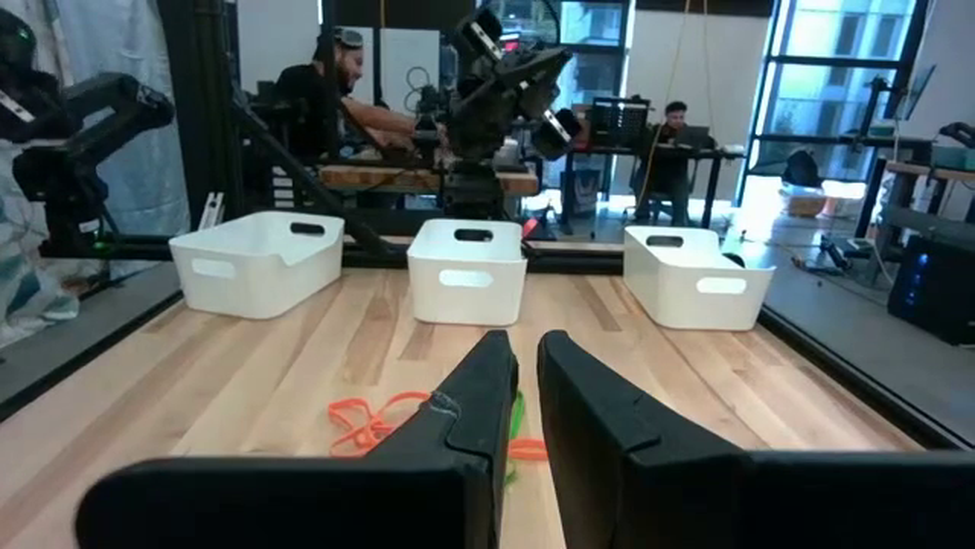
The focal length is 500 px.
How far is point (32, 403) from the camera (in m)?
0.39
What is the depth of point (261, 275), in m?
0.55
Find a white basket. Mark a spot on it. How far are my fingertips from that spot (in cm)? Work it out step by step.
Where the fingertips would meet: at (534, 360), depth ≈ 10.9 cm
White basket: at (259, 261), depth ≈ 54.6 cm
Forward = object depth − fingertip depth = 54.6 − 10.9 = 43.7 cm
Right of the fingertips ≈ -26.0 cm
Down from the fingertips ≈ -3.4 cm
Total distance = √(forward² + right² + down²) = √(43.7² + (-26.0)² + (-3.4)²) = 51.0 cm
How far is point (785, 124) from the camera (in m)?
3.97
